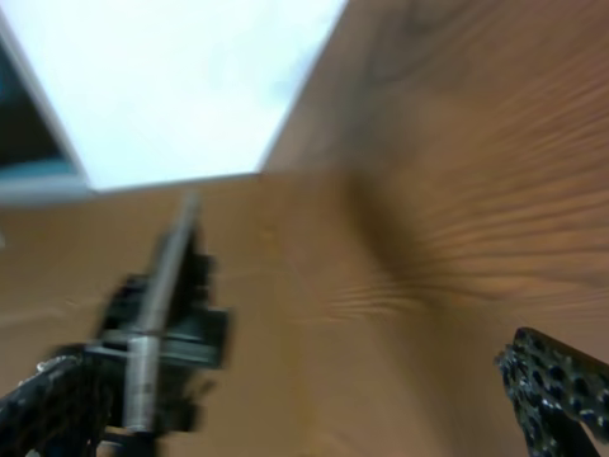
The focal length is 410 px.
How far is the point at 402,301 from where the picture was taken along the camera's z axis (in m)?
0.46

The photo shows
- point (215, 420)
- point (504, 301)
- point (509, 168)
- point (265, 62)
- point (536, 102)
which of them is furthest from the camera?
point (215, 420)

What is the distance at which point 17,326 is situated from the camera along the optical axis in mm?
690

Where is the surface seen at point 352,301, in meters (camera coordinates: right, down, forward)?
(0.065, 0.101, 0.573)

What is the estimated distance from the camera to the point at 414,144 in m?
0.39

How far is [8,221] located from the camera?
0.73 metres

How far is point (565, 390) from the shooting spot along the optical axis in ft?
0.25

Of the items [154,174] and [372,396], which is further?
[154,174]

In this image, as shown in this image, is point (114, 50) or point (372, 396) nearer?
point (114, 50)

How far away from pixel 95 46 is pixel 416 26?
1.116 ft

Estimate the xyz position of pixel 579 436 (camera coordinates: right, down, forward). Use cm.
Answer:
(5.3, 4.0, 8.1)

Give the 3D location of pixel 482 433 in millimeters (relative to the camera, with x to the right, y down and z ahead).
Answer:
(157, 180, 368)

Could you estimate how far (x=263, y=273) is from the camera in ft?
2.95

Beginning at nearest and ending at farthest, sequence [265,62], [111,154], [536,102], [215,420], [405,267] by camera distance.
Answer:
[536,102] → [405,267] → [265,62] → [111,154] → [215,420]

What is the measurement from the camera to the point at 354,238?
0.54 m

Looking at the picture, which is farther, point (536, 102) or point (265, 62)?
point (265, 62)

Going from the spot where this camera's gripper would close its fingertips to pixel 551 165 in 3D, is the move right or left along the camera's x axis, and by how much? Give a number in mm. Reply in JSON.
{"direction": "right", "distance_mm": 162}

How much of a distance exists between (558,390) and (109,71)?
54.7 centimetres

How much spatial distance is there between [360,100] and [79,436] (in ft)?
1.45

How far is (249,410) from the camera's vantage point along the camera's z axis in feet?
2.72

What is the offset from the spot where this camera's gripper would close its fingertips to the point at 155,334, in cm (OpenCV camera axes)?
(-10.0, 4.0, 19.0)

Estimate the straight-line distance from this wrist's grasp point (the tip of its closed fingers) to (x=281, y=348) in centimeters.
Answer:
81.1

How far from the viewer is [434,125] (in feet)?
1.19

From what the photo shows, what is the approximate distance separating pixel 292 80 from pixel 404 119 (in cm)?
25.0

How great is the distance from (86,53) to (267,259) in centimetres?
55.2

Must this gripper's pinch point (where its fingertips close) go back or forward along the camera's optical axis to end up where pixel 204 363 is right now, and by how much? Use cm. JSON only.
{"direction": "forward", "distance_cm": 20.7}

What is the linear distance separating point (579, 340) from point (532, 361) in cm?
22.9
